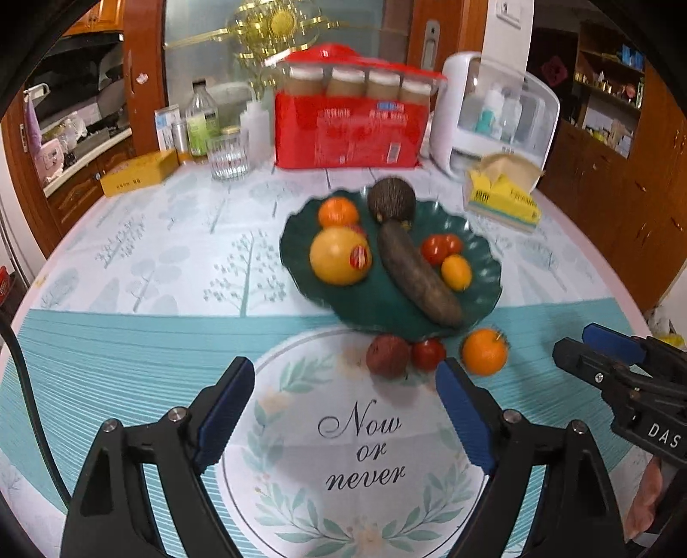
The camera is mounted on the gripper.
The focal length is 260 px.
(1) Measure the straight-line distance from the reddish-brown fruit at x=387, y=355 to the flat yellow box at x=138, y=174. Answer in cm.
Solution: approximately 58.5 cm
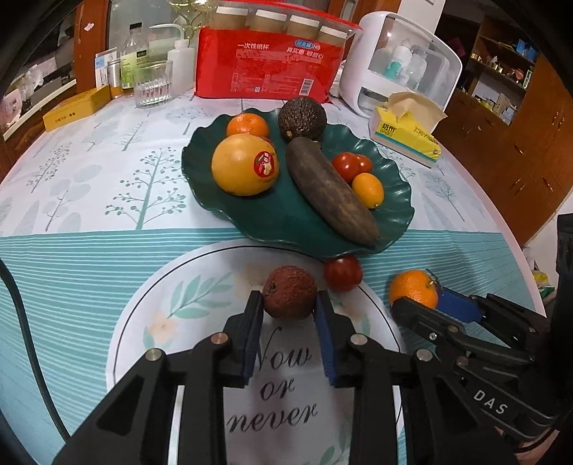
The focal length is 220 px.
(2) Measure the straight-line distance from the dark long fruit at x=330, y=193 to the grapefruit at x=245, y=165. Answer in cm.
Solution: approximately 6.6 cm
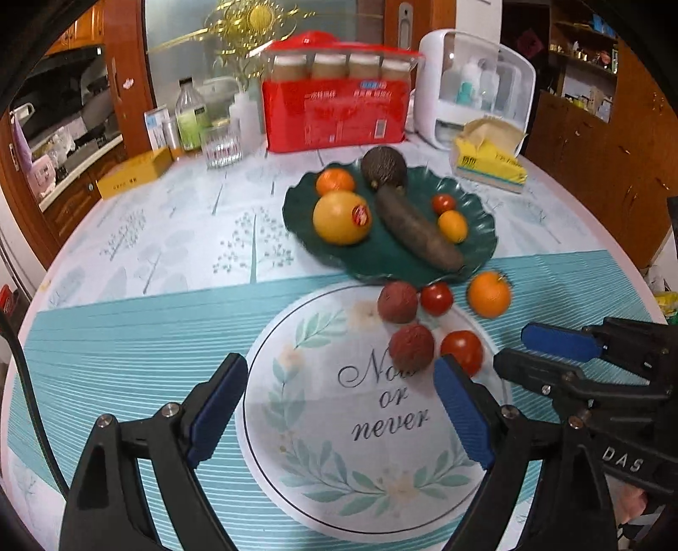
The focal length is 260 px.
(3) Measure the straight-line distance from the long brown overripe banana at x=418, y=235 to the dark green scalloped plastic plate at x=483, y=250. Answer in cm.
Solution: approximately 7.8 cm
